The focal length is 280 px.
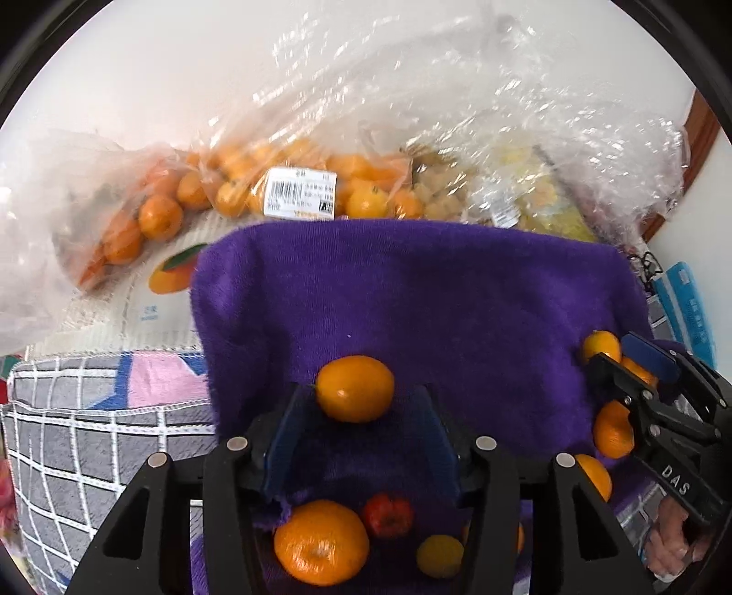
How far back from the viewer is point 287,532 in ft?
0.28

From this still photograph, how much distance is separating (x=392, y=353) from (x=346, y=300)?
4.1 cm

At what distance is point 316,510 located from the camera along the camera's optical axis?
0.10 metres

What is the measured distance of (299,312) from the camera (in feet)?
0.52

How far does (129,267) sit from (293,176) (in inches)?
6.08

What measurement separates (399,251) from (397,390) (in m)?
0.08

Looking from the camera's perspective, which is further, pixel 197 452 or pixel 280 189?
pixel 280 189

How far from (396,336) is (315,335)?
0.05 meters

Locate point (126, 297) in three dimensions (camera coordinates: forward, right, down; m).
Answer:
(0.158, -0.177, -0.016)

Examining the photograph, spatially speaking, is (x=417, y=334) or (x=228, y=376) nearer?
(x=228, y=376)

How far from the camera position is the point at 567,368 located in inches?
6.31

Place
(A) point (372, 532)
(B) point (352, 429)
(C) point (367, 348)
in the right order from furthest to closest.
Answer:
(C) point (367, 348), (B) point (352, 429), (A) point (372, 532)

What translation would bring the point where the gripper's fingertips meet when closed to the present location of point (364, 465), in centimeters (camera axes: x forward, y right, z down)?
(-0.4, 0.2, 3.8)

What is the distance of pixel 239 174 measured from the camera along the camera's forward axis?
7.27 inches

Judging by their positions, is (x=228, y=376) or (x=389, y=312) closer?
(x=228, y=376)

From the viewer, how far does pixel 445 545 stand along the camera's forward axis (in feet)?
0.31

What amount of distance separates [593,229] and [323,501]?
318 millimetres

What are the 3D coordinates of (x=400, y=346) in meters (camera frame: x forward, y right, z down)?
(0.158, 0.022, 0.016)

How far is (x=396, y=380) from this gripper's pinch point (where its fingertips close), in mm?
26

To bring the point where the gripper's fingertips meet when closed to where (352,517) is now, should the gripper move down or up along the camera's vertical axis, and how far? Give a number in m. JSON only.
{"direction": "down", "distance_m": 0.048}

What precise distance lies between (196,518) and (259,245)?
15.3cm

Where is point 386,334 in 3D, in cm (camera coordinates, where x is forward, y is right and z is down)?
(16.1, 1.4, 0.9)

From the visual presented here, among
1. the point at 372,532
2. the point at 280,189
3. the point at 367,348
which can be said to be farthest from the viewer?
the point at 280,189

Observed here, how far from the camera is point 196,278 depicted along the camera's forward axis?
0.13 meters

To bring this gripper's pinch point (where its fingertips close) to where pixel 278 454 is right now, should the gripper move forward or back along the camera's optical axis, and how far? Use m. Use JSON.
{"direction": "back", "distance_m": 0.054}

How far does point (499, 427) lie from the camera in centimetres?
13.9

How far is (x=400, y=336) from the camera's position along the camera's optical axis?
0.528ft
